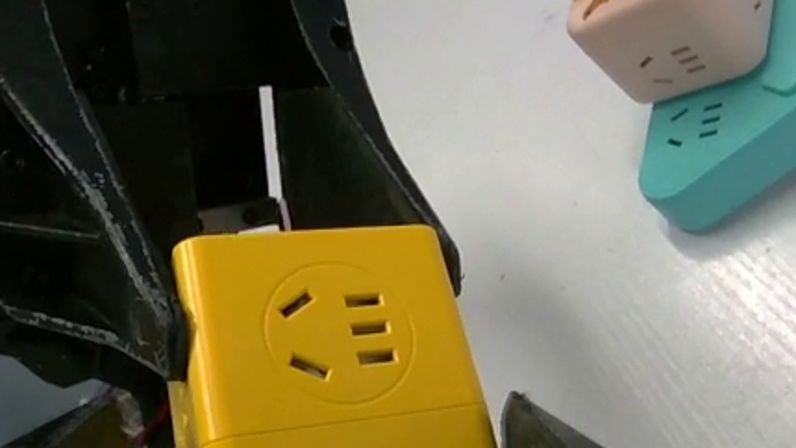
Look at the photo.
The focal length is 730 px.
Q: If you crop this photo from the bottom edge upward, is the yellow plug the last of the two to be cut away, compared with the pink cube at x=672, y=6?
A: no
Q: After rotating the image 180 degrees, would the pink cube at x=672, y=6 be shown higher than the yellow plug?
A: no
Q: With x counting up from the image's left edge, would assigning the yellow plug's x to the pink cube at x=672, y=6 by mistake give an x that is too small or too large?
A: too small
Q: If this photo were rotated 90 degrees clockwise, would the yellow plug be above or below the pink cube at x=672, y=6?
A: above
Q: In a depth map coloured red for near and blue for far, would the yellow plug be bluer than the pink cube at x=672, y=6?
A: no
